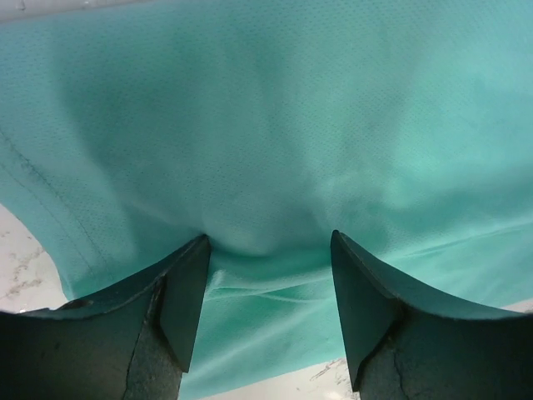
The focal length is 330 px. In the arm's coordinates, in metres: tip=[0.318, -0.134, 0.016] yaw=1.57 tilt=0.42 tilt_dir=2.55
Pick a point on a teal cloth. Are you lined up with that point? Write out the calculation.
Teal cloth: at (261, 125)
Going straight down, the gripper lands at: (264, 235)
Offset right in the image ~ -0.001 m
Offset up in the image ~ 0.053 m
Image right, in the arm's axes = (cos(yaw), sin(yaw)) = (cos(1.57), sin(1.57)) = (0.001, 1.000)
Image up, in the arm's axes = (-sin(yaw), cos(yaw)) = (-1.000, 0.001)
Move = offset right * image right + offset up * image up = -0.001 * (0.001, 1.000) + 0.053 * (-1.000, 0.001) = (-0.053, -0.001) m
New position = tip + move = (0.318, -0.134) + (-0.053, -0.001) = (0.265, -0.135) m
Length of the move = sqrt((-0.053)**2 + (-0.001)**2) = 0.053 m
Lined up (within 0.02 m)? 0.053 >= 0.02, so no
